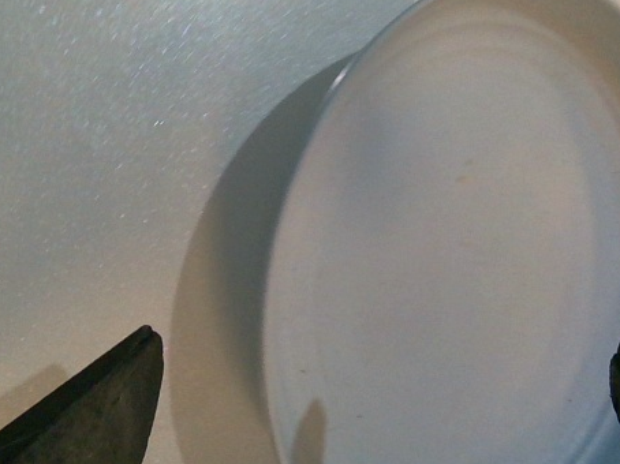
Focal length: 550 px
What's the spatial distance between point (499, 78) and point (444, 300)?
A) 3 inches B) 2 inches
Answer:
A
distance point (111, 255) and point (235, 7)
A) 3 inches B) 6 inches
Answer:
A
In terms of depth, which comes first from the camera: point (41, 26) or point (444, 300)?
A) point (41, 26) B) point (444, 300)
Answer:
A
So how far away from us is point (235, 7) in this picture?
A) 11 inches B) 6 inches
Answer:
B
Point (499, 78) is less than 10 inches from camera, true?
A) No B) Yes
Answer:
B
